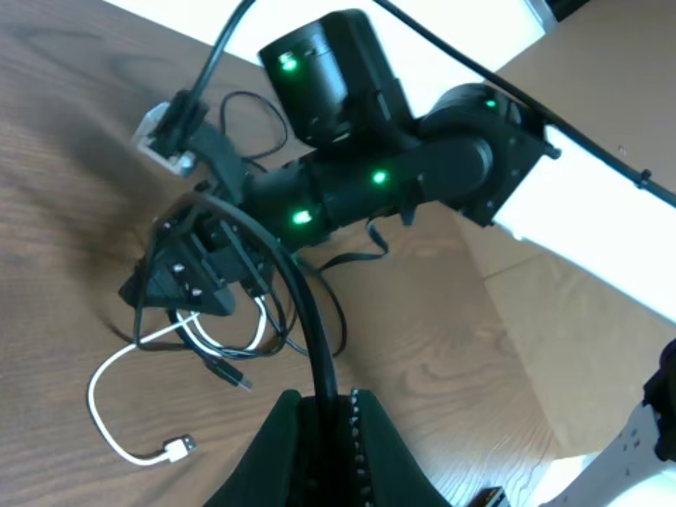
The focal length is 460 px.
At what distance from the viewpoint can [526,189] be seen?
0.839 feet

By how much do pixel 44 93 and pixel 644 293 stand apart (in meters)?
0.519

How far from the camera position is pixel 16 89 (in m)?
0.409

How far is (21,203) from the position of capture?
0.368 m

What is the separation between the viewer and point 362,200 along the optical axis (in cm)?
28.9

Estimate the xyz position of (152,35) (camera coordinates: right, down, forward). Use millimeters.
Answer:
(-240, -282, 584)

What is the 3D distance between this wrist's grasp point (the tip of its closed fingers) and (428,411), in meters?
0.626

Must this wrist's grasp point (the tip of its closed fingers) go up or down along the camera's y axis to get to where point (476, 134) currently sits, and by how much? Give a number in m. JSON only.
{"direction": "up", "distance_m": 0.097}

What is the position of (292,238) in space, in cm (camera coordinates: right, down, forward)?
(-3.1, -1.0, 30.5)

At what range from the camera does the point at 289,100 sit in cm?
26.7

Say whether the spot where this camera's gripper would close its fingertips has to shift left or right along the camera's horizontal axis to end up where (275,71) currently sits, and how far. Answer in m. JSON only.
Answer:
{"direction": "left", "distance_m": 0.033}

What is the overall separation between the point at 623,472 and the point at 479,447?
405 mm

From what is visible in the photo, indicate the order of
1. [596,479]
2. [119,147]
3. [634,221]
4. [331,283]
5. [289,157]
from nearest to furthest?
[634,221] → [596,479] → [119,147] → [331,283] → [289,157]

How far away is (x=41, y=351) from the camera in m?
0.331

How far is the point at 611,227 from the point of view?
0.260m

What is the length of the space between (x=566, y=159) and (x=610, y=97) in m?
0.811

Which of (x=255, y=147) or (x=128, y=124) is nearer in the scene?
(x=128, y=124)

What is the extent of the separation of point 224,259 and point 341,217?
3.14 inches

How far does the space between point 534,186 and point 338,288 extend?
16.14 inches

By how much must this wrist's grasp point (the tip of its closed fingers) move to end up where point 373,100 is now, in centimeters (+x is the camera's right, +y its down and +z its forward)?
(2.3, -12.1, 16.6)

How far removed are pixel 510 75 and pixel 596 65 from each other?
6.68 inches

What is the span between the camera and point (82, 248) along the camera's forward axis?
390 mm

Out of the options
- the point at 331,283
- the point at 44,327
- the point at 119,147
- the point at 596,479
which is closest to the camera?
the point at 44,327

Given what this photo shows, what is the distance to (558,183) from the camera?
253 millimetres

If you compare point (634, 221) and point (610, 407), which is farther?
point (610, 407)

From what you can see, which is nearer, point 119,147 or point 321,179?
point 321,179

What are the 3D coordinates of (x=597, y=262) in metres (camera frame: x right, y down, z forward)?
(0.153, 0.005, 0.272)
